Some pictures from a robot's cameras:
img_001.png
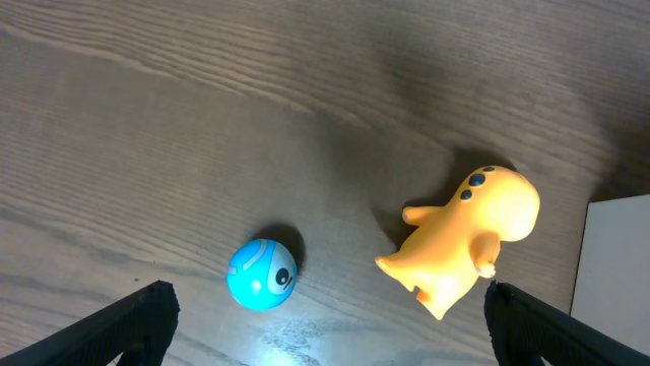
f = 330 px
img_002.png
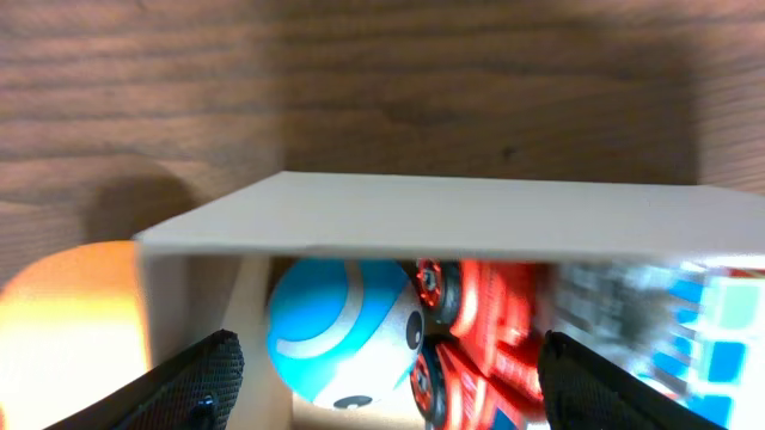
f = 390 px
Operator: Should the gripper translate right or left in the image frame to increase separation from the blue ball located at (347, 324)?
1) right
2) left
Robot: 1
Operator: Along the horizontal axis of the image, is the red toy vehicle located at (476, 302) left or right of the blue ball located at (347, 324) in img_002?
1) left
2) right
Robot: 2
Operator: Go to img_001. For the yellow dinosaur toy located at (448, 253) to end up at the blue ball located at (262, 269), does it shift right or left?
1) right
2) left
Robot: 2
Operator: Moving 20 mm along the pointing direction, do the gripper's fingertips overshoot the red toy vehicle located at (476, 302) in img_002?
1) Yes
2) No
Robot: 2
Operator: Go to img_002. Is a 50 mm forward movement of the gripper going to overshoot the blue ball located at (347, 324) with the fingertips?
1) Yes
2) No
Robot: 1
